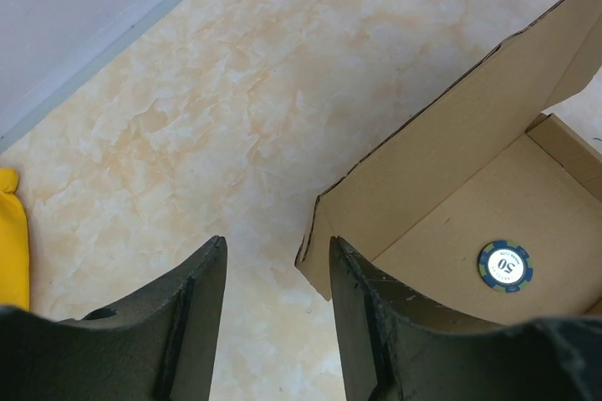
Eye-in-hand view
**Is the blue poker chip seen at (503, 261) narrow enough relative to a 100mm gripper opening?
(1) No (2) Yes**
2

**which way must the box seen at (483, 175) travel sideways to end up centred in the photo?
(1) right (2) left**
2

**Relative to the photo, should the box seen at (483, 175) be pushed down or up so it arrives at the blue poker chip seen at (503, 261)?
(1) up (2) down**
2

